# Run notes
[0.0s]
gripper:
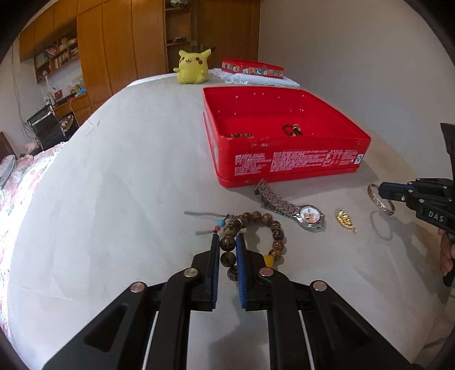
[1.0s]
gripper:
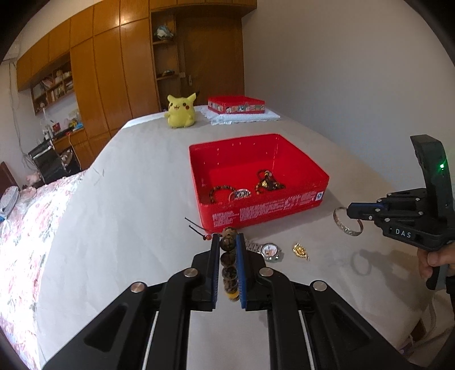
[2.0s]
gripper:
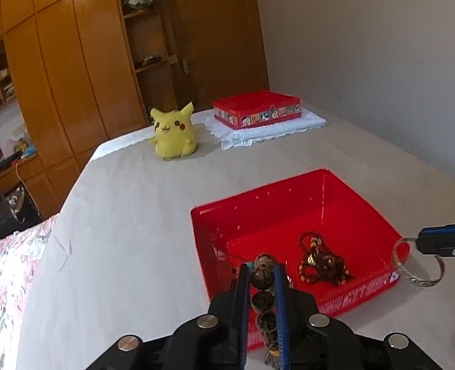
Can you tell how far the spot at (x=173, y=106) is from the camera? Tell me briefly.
Maybe 94.3 inches.
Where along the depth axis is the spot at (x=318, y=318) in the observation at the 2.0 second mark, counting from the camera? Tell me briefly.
It's roughly 2.6 inches from the lens.
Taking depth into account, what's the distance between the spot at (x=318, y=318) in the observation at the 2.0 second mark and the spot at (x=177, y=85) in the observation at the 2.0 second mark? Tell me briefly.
About 110.1 inches.
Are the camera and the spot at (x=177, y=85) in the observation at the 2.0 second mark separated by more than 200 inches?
no
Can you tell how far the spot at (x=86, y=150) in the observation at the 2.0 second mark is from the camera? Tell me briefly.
Maybe 81.5 inches.
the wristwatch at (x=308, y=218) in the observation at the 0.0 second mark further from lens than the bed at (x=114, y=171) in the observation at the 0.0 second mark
no
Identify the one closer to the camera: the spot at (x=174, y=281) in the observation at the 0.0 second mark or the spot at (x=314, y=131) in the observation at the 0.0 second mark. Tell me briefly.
The spot at (x=174, y=281) in the observation at the 0.0 second mark, I think.
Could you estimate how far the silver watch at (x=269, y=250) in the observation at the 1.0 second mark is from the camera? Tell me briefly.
Close to 10.1 inches.
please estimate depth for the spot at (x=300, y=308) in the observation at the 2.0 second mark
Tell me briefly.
Close to 3.0 inches.
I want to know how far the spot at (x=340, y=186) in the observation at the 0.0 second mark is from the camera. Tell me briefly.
Roughly 8.7 inches from the viewpoint.
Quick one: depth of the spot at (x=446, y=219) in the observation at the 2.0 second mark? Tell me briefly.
I'd say 13.6 inches.
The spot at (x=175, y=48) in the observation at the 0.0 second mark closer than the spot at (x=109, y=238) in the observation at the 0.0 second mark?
no
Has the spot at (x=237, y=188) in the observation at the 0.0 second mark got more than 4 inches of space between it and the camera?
yes
